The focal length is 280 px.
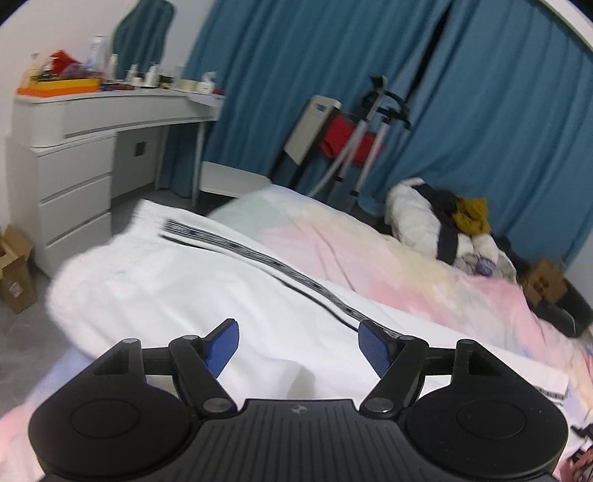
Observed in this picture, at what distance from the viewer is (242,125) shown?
1.62 m

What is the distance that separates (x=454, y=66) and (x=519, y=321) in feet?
4.71

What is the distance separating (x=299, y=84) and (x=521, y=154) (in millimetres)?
1477

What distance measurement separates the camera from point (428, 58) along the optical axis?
1208 mm

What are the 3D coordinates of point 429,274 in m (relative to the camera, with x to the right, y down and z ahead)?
(0.338, 0.042, 0.683)

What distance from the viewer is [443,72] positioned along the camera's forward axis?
120.3 cm

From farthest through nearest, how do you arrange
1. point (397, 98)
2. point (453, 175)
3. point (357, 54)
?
1. point (453, 175)
2. point (357, 54)
3. point (397, 98)

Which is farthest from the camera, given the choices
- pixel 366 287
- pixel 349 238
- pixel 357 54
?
pixel 357 54

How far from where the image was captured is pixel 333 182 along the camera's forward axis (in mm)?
1619

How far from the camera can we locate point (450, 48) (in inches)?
43.40

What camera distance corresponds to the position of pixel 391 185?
5.172ft

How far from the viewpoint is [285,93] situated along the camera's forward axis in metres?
1.47

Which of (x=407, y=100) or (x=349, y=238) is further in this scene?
(x=407, y=100)

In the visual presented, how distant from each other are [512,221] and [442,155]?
0.70 m

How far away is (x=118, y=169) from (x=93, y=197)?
65.5 cm

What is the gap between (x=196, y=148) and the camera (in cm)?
159.9

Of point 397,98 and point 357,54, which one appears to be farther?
point 357,54

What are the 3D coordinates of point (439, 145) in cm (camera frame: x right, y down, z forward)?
(81.4, -67.1, 140.4)

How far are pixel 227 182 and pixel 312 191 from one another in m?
0.45

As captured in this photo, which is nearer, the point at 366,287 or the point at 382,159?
the point at 366,287

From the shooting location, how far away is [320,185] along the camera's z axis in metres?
1.41

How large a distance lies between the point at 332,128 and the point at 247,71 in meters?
0.70

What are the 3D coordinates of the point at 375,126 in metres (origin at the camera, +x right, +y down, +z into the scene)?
(0.407, -0.732, 1.380)
